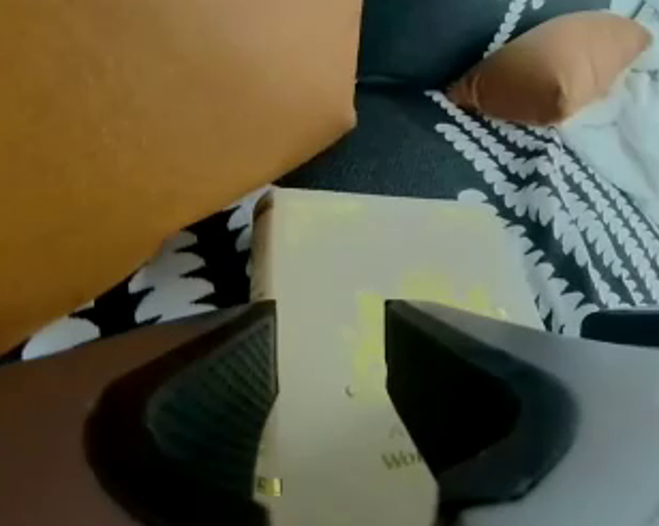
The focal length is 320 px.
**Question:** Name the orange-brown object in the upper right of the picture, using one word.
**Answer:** Pillow

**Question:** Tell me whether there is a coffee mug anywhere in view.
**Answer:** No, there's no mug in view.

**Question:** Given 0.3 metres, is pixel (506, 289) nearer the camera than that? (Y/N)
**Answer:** Y

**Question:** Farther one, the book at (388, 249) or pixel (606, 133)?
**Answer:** pixel (606, 133)

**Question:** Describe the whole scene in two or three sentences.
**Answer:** A gripper with two dark jaws is positioned around a cream-colored book with yellow markings. Behind it is a dark seat with a black and white patterned fabric, an orange-brown pillow and some pale bedding or cloth. A large mustard-orange surface, possibly a cushion, fills the upper left.

